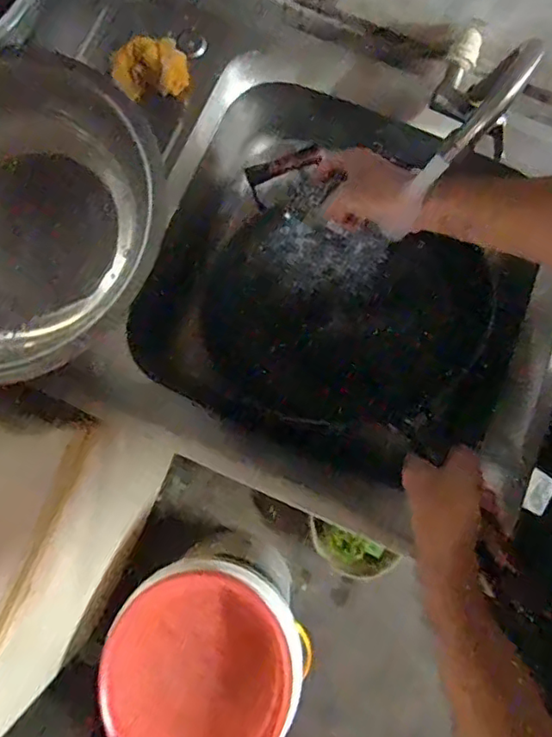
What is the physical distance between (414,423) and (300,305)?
19.9 centimetres

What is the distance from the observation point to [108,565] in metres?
1.177

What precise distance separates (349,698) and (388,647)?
5.45 inches

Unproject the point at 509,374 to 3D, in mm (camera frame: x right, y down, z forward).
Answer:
(265, 2, 641)

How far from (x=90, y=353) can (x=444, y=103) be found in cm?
45.3

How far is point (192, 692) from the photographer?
3.725 feet

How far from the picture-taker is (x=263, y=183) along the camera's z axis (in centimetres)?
76.8

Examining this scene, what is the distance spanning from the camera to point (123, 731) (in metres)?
1.067

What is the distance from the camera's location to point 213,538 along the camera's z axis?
4.514ft

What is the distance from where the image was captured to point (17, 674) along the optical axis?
101.6 cm

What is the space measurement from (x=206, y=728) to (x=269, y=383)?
71.3cm

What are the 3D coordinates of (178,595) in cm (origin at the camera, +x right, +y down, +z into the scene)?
(-17.7, 40.3, 119.0)

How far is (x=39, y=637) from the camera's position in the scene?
1.061 m

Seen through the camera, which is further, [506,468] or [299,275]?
[299,275]

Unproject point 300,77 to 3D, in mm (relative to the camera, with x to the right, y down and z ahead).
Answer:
(30, -369, 659)

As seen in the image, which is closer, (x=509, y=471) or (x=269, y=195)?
(x=509, y=471)

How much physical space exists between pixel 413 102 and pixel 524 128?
13.6 centimetres

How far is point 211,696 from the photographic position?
114.0 cm

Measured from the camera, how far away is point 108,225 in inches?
26.21

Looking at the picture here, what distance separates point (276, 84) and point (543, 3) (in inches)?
13.00
